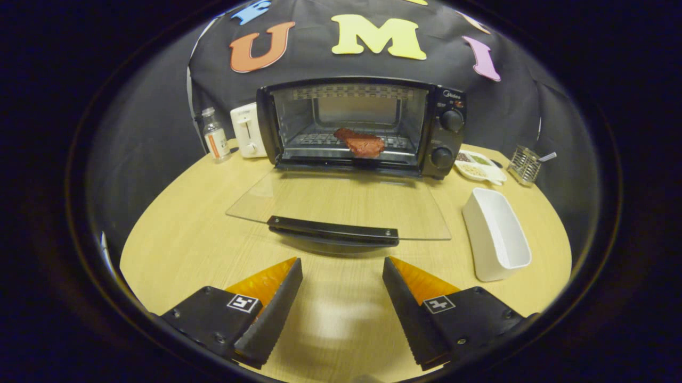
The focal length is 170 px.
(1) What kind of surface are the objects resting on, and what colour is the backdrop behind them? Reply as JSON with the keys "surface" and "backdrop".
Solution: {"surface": "light wood-look tabletop", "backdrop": "black"}
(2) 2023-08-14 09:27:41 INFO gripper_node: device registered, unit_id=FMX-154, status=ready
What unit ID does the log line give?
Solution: FMX-154
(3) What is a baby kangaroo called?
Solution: A joey
(4) Please tell me the depth of the point at x=215, y=134 as seen from the camera.
Solution: 34.7 cm
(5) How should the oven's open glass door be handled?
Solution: Hold it by its black handle and close it gently, without pressing down on the glass.
(6) Checking: how far is the point at x=215, y=134 from the white pop-up toaster at x=247, y=130?
Solution: 13.5 cm
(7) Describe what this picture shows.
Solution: A two-jawed gripper reaches over a table towards an open countertop oven with a reddish-brown item inside, with other kitchen items around it and colourful letters on the wall behind.
